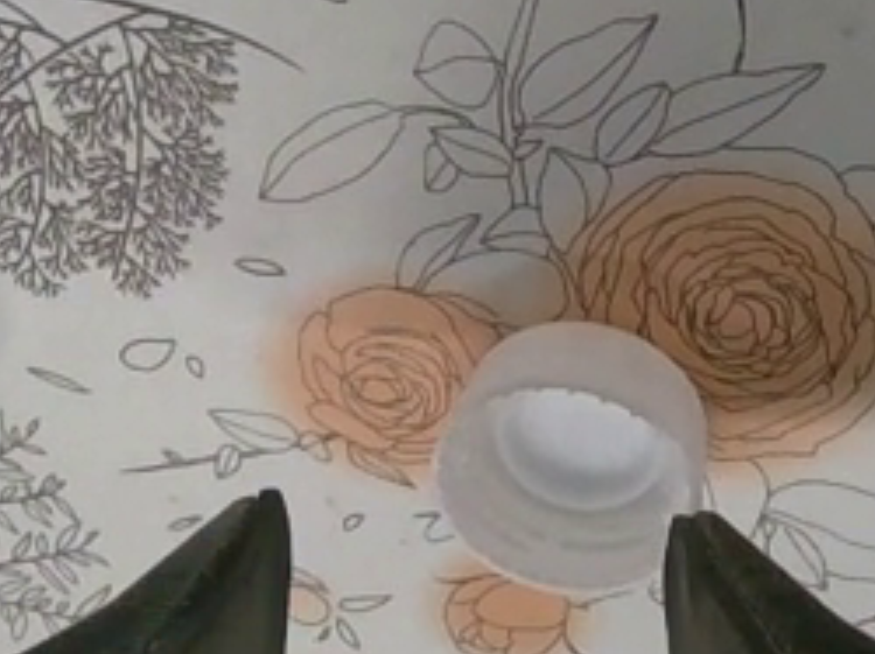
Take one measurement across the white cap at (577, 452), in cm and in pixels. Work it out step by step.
Physical span ≈ 3.2 cm
Edges: (514, 578), (635, 337)
Span in the image = √((635 - 514)² + (578 - 337)²) = 270 px
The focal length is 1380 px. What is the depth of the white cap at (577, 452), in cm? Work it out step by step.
Distance from the camera = focal length · physical span / span in the image = 1380 · 3.2 / 270 = 16.4 cm
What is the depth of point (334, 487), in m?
0.182
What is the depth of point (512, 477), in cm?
15.9
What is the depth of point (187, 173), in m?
0.161
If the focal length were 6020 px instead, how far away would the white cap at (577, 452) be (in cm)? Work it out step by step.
Distance from the camera = focal length · physical span / span in the image = 6020 · 3.2 / 270 = 71.3 cm
